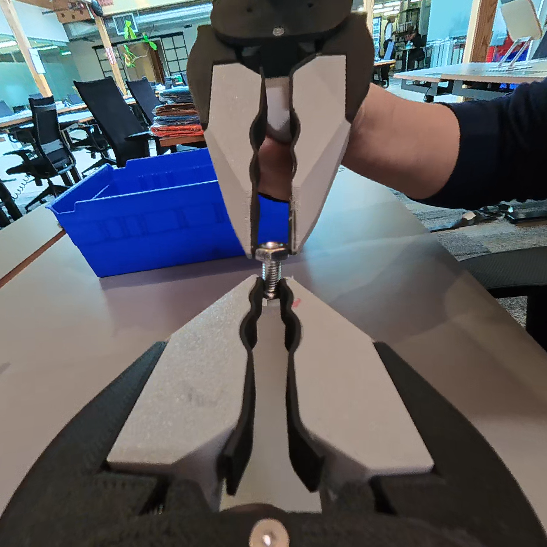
Operator: Camera-to-upright threaded steel bolt at (269, 278) range?
Robot: around 13.9 cm
Operator: Camera-to-spot at pixel (168, 328) range?
Robot: around 32.6 cm
Operator: Camera-to-small silver hex nut at (271, 252) range?
Robot: around 13.9 cm
